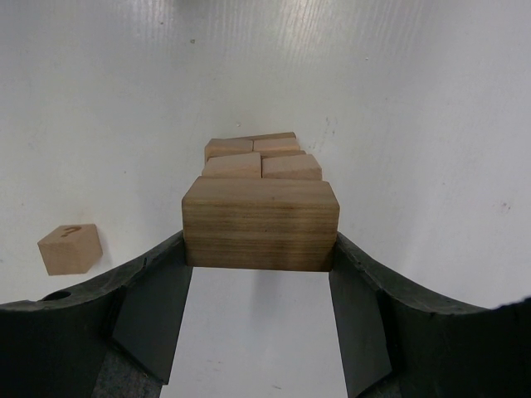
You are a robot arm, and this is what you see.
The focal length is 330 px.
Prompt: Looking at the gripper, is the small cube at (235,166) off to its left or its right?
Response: left

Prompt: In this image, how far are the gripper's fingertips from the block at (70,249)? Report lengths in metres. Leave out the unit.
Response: 0.173

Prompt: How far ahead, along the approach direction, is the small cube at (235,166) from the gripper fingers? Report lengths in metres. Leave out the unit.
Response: 0.038

